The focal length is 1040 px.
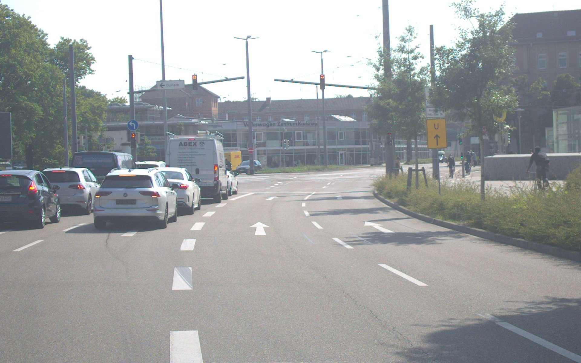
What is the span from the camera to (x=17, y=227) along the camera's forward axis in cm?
2512

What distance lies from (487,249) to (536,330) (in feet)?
29.7

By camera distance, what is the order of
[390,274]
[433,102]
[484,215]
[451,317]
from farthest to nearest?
[433,102] → [484,215] → [390,274] → [451,317]

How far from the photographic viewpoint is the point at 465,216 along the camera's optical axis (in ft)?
84.5

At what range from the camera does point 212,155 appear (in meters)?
39.1

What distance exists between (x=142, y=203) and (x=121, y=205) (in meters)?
0.48

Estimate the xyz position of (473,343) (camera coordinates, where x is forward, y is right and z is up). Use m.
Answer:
(8.98, 1.60, -1.43)

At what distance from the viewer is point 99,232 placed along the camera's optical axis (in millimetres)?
23510

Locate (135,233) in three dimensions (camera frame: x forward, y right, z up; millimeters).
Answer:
(23296, -3432, -1231)

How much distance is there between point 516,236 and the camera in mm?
19819

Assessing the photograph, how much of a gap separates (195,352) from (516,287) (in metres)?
5.70

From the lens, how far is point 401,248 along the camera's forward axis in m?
18.9

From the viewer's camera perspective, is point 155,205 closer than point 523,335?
No

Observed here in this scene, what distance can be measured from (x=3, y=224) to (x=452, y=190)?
13405mm

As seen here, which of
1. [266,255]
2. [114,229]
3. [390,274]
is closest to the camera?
[390,274]

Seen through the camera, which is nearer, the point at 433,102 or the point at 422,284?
the point at 422,284

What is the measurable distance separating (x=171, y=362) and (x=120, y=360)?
41 cm

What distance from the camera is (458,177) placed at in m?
34.0

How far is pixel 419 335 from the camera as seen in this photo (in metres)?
9.34

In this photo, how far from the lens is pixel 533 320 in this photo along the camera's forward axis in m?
10.1

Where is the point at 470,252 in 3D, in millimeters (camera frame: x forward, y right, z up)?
(17926, 3142, -1284)

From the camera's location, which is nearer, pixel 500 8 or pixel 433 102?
pixel 500 8

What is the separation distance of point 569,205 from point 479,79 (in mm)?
6864
